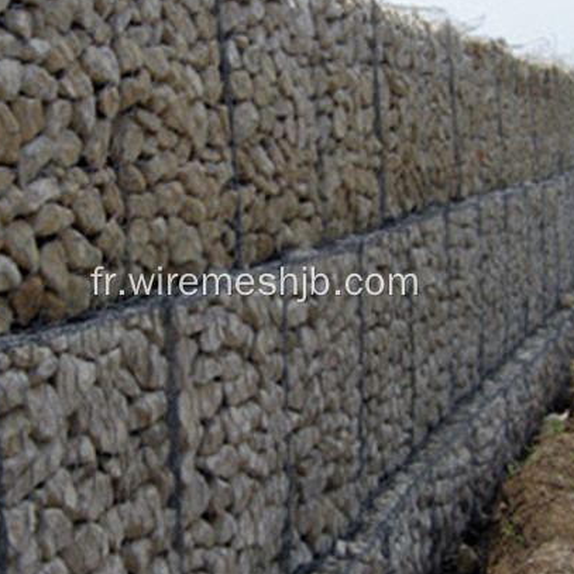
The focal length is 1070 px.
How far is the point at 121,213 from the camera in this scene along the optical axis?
4818 millimetres

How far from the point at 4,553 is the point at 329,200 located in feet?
13.0

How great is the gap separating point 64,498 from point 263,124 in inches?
109

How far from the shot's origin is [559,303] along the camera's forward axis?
50.0ft

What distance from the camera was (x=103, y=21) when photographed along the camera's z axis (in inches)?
181

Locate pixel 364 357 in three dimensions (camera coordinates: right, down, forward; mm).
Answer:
(546, 497, 7600)

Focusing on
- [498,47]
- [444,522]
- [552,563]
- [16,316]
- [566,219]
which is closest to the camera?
[16,316]

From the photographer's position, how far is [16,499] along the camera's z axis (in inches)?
155

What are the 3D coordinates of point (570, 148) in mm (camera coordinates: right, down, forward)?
(4283, -2091, 16386)

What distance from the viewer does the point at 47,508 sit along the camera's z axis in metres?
4.14

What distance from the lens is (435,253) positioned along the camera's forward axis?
30.8 feet

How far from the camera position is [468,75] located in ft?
35.0

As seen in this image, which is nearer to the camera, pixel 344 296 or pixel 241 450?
pixel 241 450

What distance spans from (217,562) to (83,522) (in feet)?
4.15

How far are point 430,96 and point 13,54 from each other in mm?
5970

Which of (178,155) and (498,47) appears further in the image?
(498,47)

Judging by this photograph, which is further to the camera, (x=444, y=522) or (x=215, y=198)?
(x=444, y=522)

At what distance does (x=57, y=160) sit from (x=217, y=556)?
7.50 feet

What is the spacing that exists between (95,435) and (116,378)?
0.92 ft

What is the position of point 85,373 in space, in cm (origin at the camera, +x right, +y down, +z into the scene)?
(-82, 35, 434)

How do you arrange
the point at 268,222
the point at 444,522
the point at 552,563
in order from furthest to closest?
1. the point at 444,522
2. the point at 552,563
3. the point at 268,222

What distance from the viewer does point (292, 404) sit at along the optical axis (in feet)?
20.9

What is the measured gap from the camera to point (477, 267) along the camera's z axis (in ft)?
35.5
